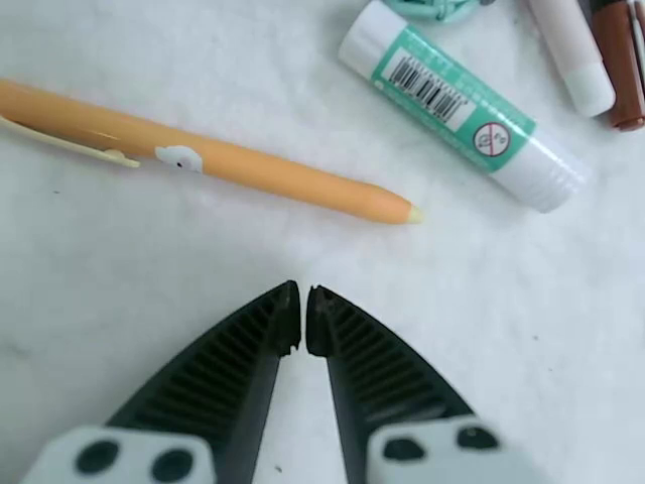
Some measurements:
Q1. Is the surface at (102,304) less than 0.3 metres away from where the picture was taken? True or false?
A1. True.

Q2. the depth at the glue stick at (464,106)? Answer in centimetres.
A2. The camera is 14.3 centimetres from the glue stick at (464,106).

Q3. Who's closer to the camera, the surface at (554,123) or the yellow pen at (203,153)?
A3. That's the yellow pen at (203,153).

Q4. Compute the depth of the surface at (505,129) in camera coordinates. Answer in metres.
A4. Roughly 0.144 metres from the viewpoint.

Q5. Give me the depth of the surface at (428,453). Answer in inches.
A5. That's 2.9 inches.

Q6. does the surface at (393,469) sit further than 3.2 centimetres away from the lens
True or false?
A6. True.

